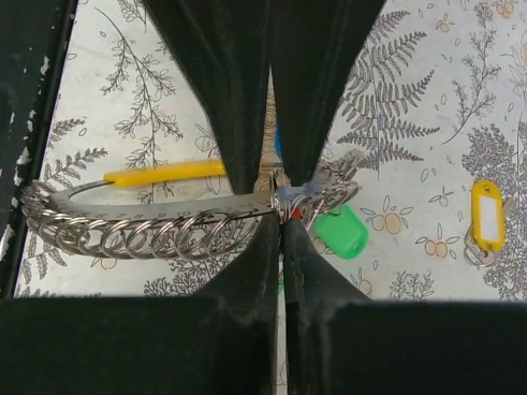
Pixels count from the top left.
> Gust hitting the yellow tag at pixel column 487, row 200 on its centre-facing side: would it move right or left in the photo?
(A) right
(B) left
A
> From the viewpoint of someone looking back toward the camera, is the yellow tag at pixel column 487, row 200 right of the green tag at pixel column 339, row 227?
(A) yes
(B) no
B
